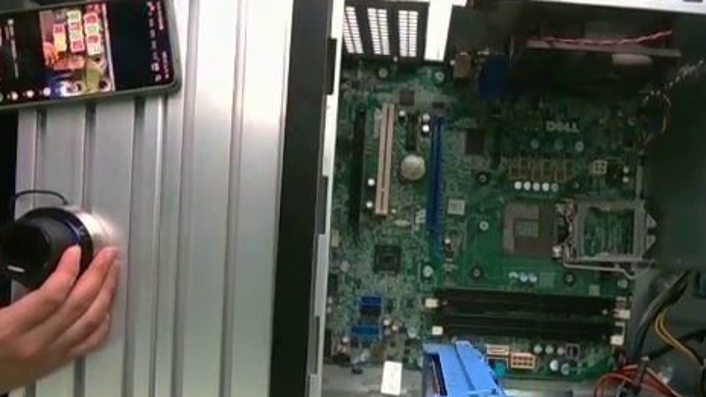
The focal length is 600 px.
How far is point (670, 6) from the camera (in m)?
0.33
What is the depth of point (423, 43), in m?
0.44
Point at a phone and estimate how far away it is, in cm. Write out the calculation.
Position in the image: (110, 47)
Edge pixels: (67, 5), (77, 99)
Apparent size = sqrt((77 - 67)**2 + (99 - 5)**2) = 95 px
Actual size ~ 7.5 cm
Depth = focal length * actual size / apparent size = 600 * 7.5 / 95 = 47.4 cm
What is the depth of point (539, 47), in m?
0.34
